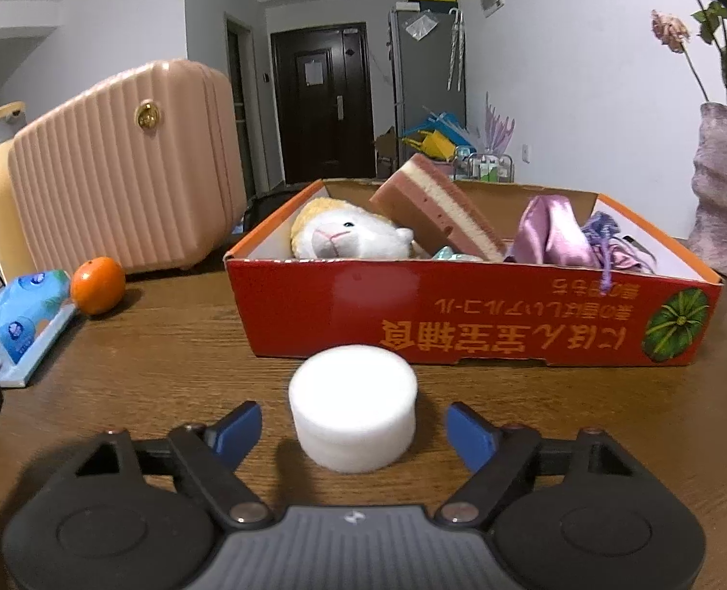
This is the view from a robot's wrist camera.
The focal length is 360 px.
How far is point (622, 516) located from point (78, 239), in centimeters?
~49.2 cm

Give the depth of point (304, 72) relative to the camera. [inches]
152.9 in or so.

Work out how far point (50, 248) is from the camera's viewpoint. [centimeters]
Looks like 32.7 cm.

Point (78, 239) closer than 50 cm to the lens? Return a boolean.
True

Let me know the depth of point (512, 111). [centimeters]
That's 164.0 cm.

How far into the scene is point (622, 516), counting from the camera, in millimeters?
Its depth is about 42 mm.

